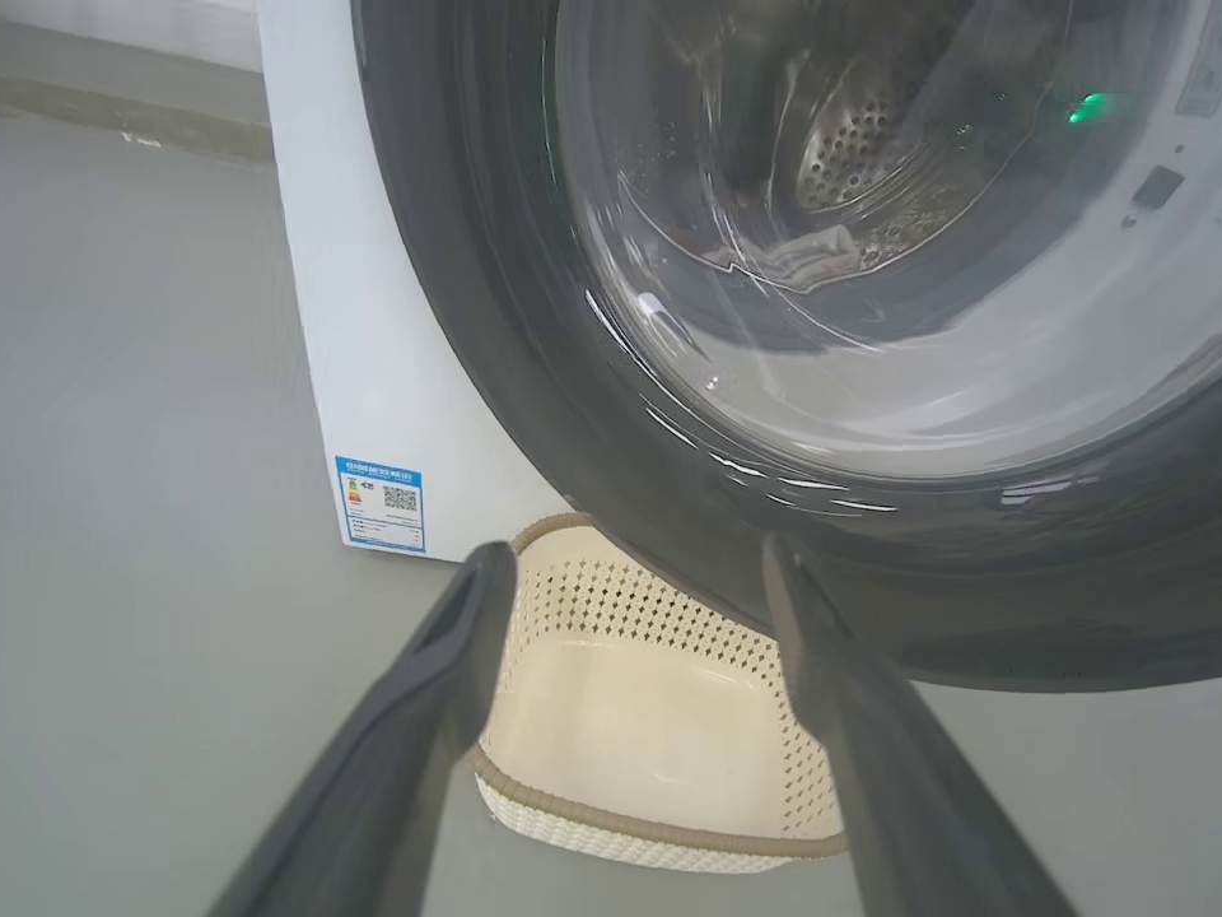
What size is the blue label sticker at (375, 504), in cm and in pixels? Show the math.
True size: about 6.8 cm
Opposite edges: (342, 507), (422, 502)
Size in pixels = sqrt((422 - 342)^2 + (507 - 502)^2) = 80 px
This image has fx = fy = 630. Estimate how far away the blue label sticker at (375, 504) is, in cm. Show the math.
Distance from the camera = focal length * true size / size in pixels = 630 * 6.8 / 80 = 53.5 cm
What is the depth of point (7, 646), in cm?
43.5
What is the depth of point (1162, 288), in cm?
37.5
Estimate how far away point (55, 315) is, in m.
0.638
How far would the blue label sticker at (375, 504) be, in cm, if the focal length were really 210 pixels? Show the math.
Distance from the camera = focal length * true size / size in pixels = 210 * 6.8 / 80 = 17.9 cm
